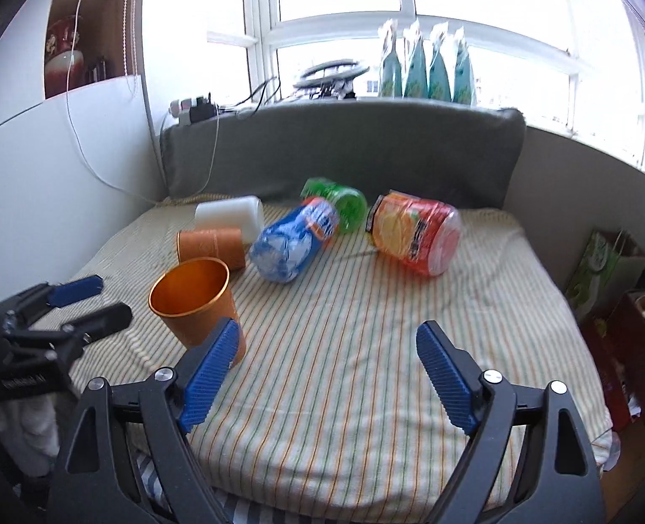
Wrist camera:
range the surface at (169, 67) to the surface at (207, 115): 30.1 centimetres
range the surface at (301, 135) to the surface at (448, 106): 28.4 centimetres
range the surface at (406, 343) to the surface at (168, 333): 25.0 centimetres
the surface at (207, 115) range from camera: 50.3 centimetres
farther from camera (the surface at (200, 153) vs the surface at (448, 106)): The surface at (200, 153)
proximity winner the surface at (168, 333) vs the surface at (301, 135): The surface at (168, 333)
